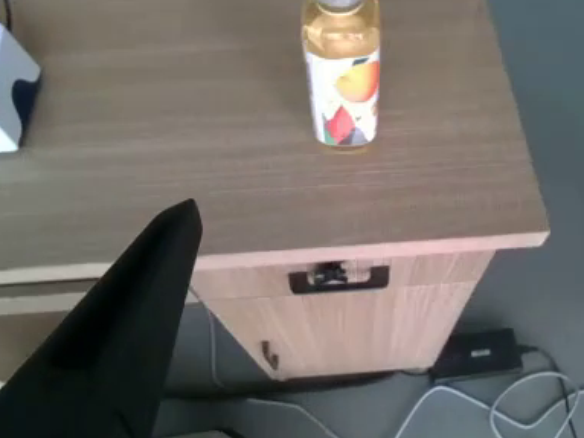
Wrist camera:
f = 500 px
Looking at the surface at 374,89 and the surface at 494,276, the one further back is the surface at 494,276.
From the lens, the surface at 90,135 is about 53.0 cm away.
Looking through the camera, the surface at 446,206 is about 44.3 cm away.
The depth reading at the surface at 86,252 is 46.3 cm.
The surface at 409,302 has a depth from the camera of 61.3 cm.
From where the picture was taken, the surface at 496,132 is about 47.8 cm away.
